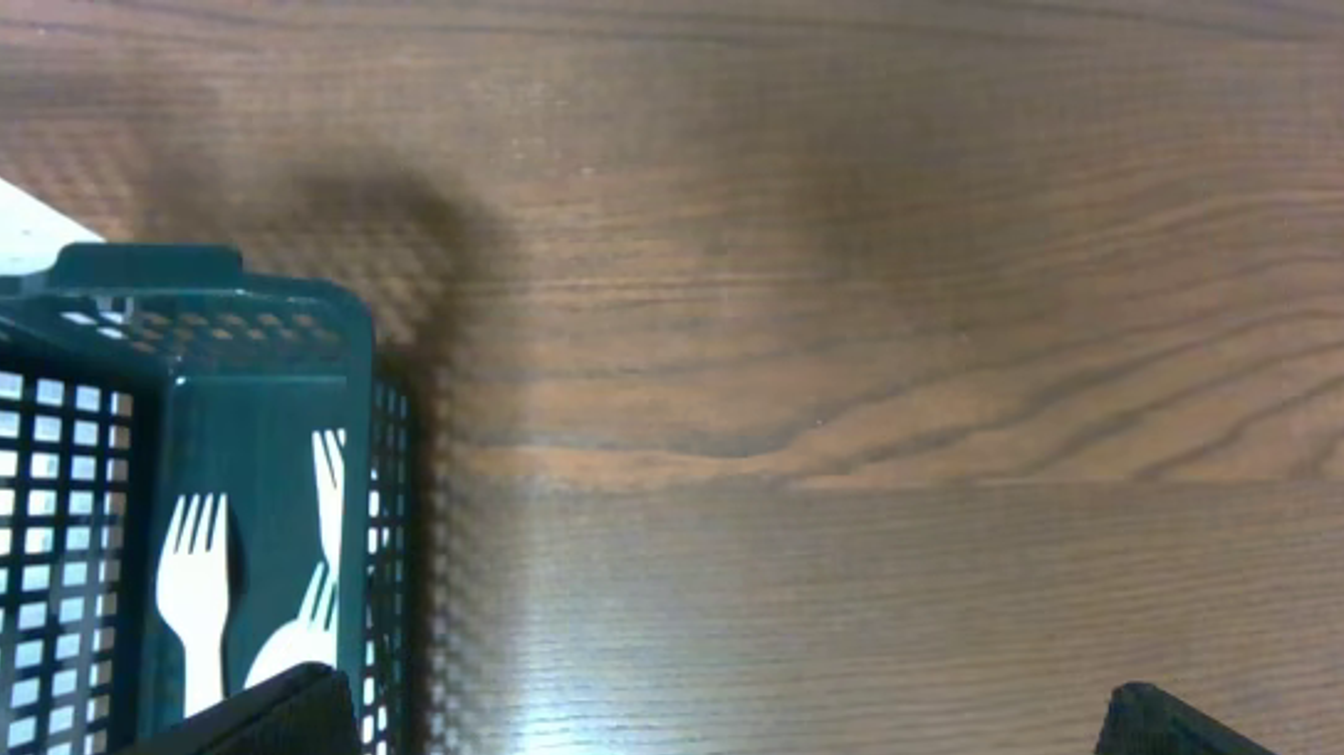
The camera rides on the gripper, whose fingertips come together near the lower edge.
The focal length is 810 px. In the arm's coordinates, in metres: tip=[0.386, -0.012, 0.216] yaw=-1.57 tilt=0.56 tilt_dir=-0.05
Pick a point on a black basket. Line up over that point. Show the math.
Black basket: pixel (152, 370)
Going straight down, the gripper lands at: (705, 603)
Offset right in the image ~ -0.211 m
Offset up in the image ~ 0.087 m
Image right, in the arm's axes = (cos(yaw), sin(yaw)) = (cos(-1.57), sin(-1.57)) = (0.001, -1.000)
Image up, in the arm's axes = (-sin(yaw), cos(yaw)) = (1.000, 0.001)
Move = offset right * image right + offset up * image up = -0.211 * (0.001, -1.000) + 0.087 * (1.000, 0.001) = (0.087, 0.211) m
Goal = tip + move = (0.386, -0.012) + (0.087, 0.211) = (0.473, 0.199) m
Distance to move = sqrt(0.087**2 + 0.211**2) = 0.228 m
Lined up before the move (within 0.02 m)? 0.228 >= 0.02, so no
